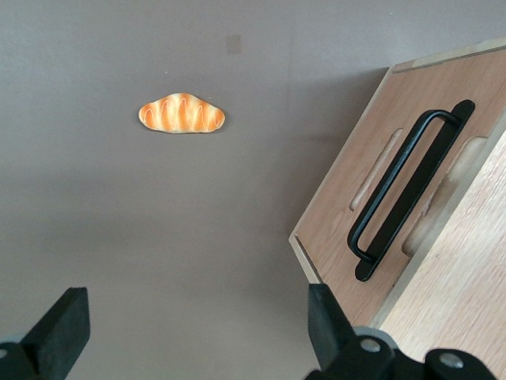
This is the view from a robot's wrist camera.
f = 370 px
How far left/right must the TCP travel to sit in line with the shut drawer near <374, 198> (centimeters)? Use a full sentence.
Centering the tool tip on the shut drawer near <374, 198> calls for a sideways translation of 17.3 centimeters right.

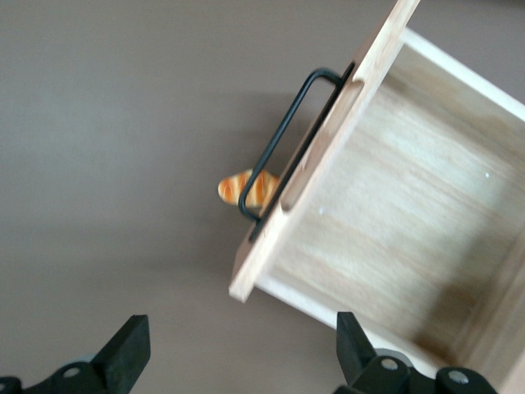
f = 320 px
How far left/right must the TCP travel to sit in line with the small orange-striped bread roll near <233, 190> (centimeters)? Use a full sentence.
Centering the tool tip on the small orange-striped bread roll near <233, 190> calls for a sideways translation of 3.9 centimeters left.

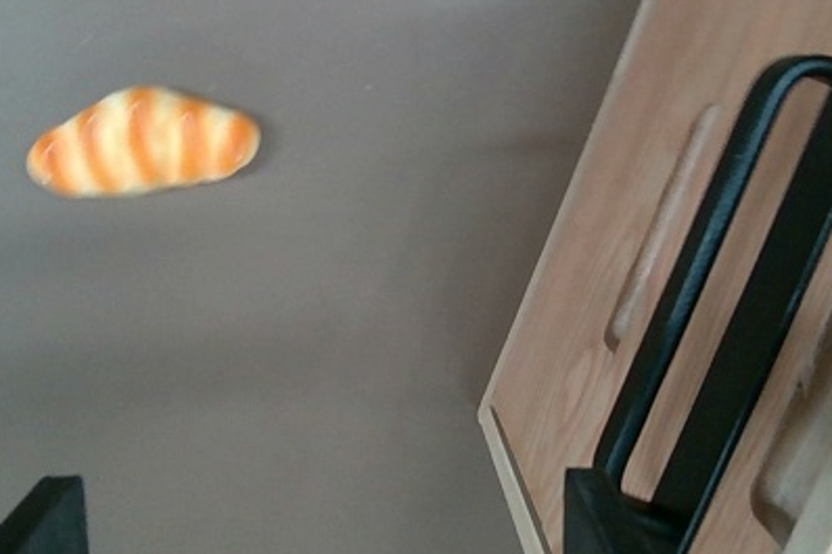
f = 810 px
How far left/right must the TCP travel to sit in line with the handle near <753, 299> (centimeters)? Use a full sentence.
Centering the tool tip on the handle near <753, 299> calls for a sideways translation of 14.1 centimeters right.

